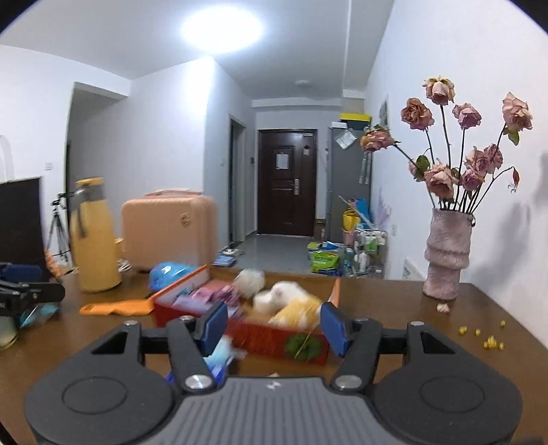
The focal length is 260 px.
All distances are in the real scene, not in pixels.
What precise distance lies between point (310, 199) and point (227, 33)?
337.9cm

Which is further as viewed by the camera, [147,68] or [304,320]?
[147,68]

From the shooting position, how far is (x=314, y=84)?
3741mm

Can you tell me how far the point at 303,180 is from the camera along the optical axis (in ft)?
16.017

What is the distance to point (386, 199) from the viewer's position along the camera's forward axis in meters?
2.207

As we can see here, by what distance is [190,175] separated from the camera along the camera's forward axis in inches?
115.29

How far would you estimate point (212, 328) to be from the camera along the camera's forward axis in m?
0.101

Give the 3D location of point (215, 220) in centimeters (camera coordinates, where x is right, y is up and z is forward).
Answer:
(-18.3, 0.8, 78.1)

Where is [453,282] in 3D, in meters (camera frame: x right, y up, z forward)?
(0.478, -0.147, 0.543)

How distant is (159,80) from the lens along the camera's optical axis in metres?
2.859

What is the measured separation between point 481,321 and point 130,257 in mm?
1020

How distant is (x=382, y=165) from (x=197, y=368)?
2.607 meters

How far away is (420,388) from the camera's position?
0.043 metres

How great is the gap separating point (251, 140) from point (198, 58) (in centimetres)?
211.7

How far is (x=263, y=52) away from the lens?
106.64 inches

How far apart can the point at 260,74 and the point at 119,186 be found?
2629 mm

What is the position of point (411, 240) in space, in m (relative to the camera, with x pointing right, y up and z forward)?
(0.873, -0.098, 1.450)

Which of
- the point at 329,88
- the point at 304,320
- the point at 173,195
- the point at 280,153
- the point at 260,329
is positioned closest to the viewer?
the point at 260,329

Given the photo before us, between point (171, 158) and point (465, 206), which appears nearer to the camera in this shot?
point (465, 206)

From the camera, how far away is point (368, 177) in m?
2.995

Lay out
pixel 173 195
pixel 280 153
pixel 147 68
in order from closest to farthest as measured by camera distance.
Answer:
pixel 173 195
pixel 147 68
pixel 280 153

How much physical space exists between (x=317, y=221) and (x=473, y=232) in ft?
13.849
